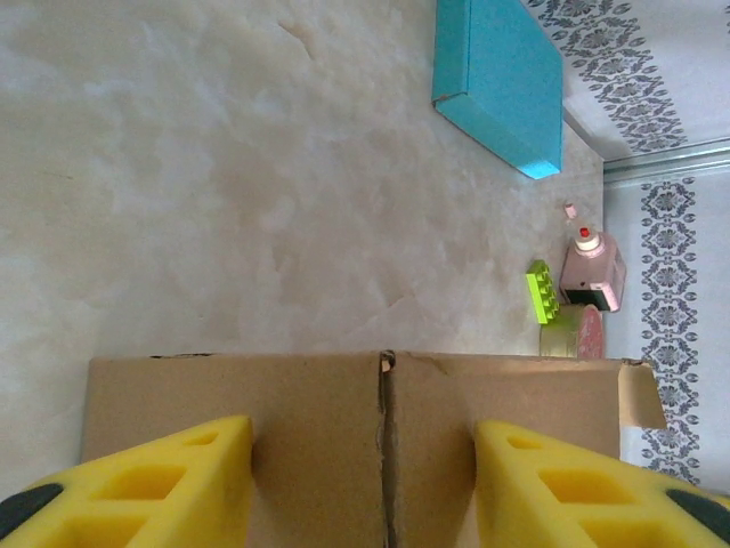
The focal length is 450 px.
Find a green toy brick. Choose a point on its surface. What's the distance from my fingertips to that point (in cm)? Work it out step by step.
Where the fingertips would meet: pixel (361, 441), depth ≈ 9.4 cm
Green toy brick: pixel (543, 293), depth ≈ 47.9 cm
Forward = object depth - fingertip depth = 47.9 - 9.4 = 38.5 cm
Right of the fingertips ≈ 19.8 cm
Down from the fingertips ≈ -1.7 cm
Straight-line distance = √(forward² + right² + down²) = √(38.5² + 19.8² + (-1.7)²) = 43.3 cm
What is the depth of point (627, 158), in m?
0.71
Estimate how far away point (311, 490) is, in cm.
8.0
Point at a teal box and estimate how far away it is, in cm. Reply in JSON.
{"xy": [497, 69], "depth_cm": 37.3}
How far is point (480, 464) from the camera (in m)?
0.08
